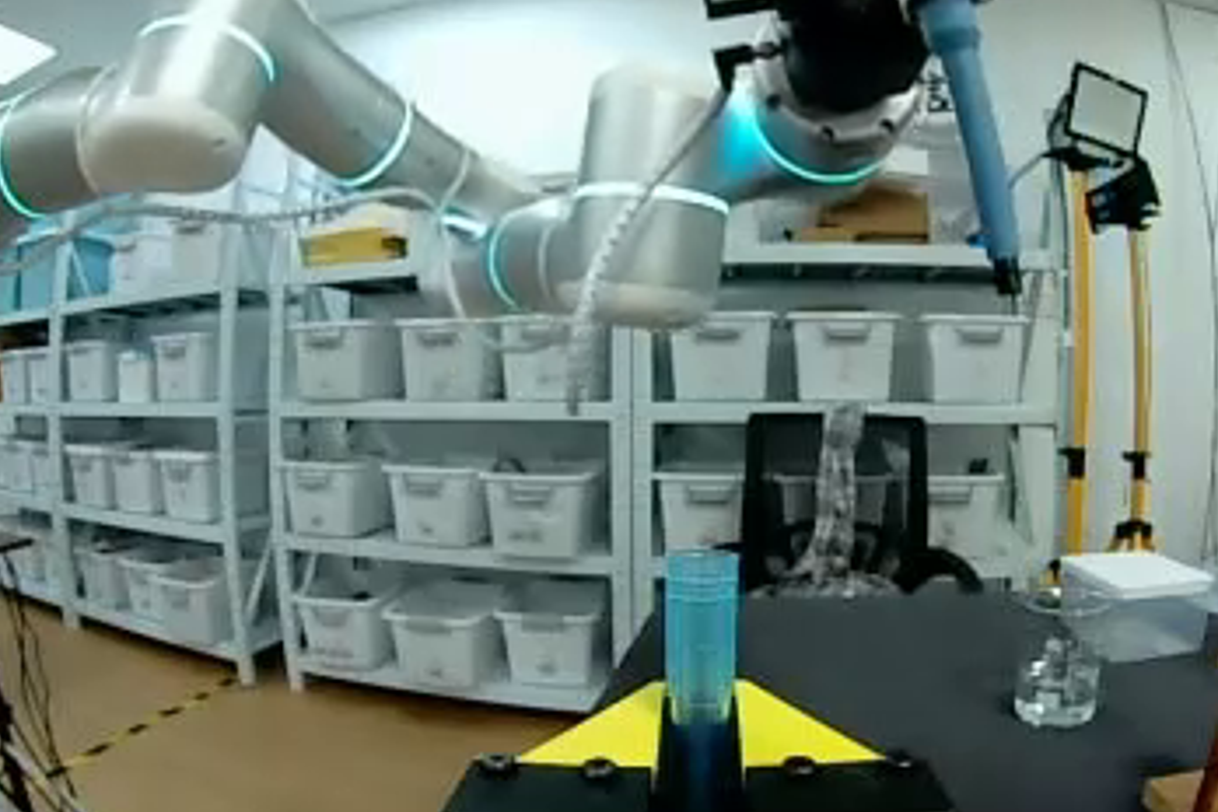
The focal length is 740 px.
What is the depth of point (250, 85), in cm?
41.6
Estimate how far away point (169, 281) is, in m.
2.110
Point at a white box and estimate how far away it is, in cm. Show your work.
Location: (841, 341)
Edge pixels: (799, 357), (890, 357)
Apparent size = 890 − 799 = 91 px
True size ≈ 23.9 cm
Depth = focal length × true size ÷ apparent size = 740 × 23.9 ÷ 91 = 194.4 cm
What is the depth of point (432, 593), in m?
2.185
